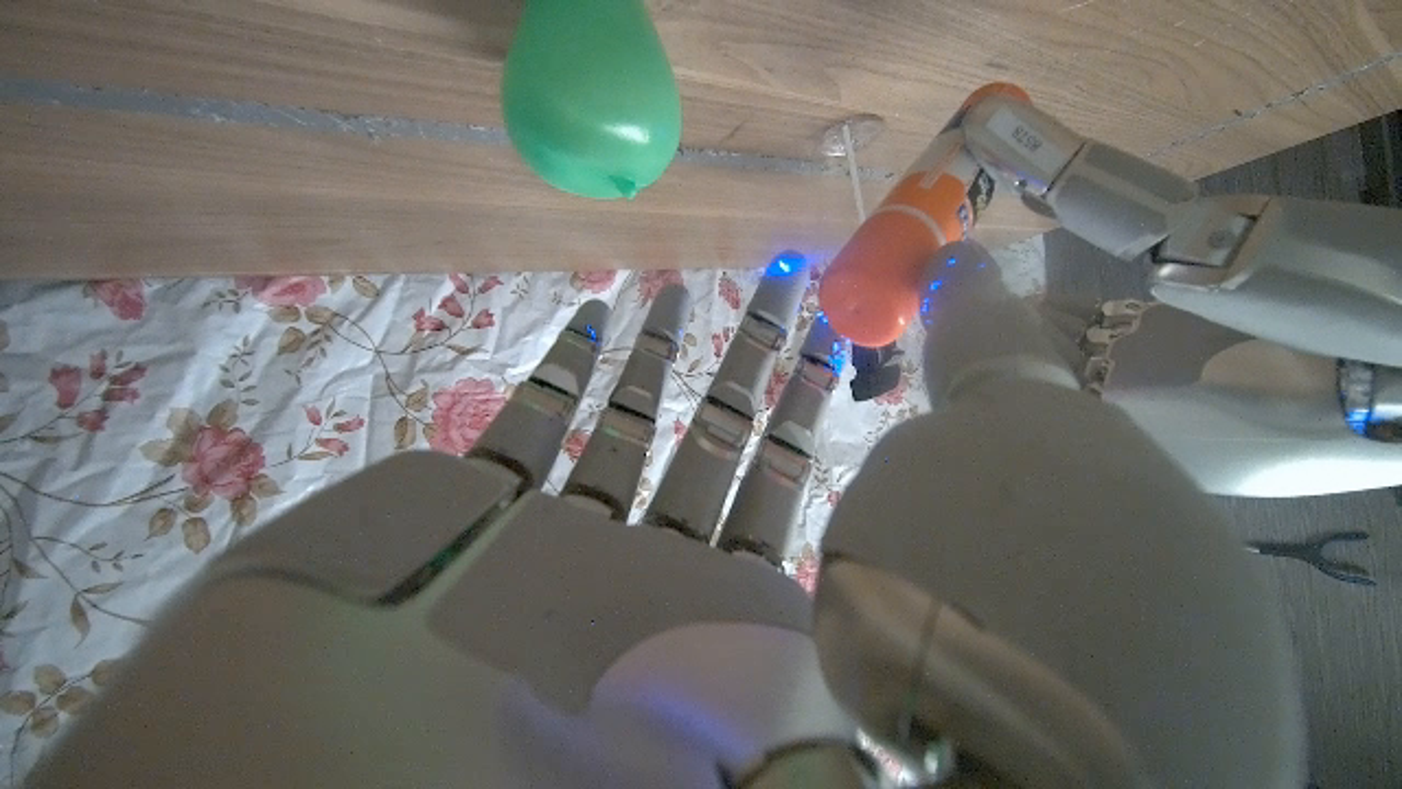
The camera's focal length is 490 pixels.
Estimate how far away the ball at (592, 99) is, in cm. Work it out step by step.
Physical size ~ 6.7 cm
Endpoints: (500, 99), (680, 99)
Size in the image = 680 - 500 = 180 px
Distance from the camera = focal length * physical size / size in the image = 490 * 6.7 / 180 = 18.2 cm
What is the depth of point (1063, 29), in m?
0.281
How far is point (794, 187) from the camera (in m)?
0.433
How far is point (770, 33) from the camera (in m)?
0.243
